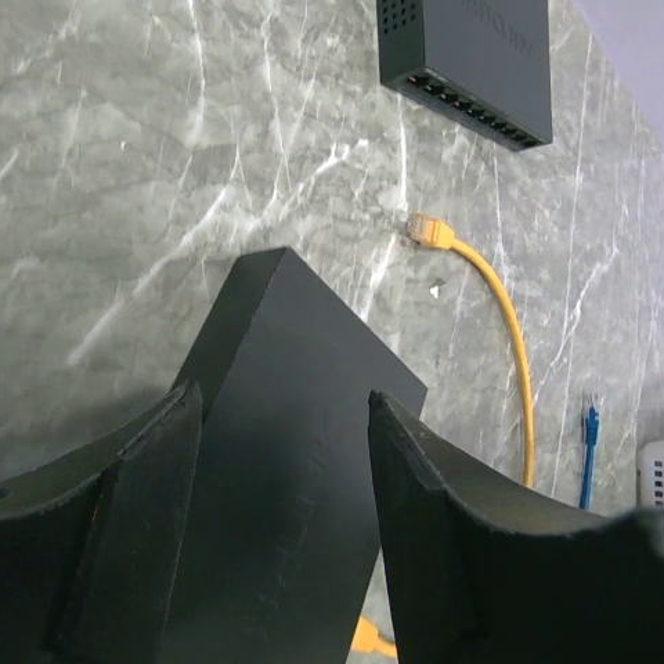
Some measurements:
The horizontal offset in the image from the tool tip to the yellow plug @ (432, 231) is 7 cm right.
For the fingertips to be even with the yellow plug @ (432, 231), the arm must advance 13 cm.
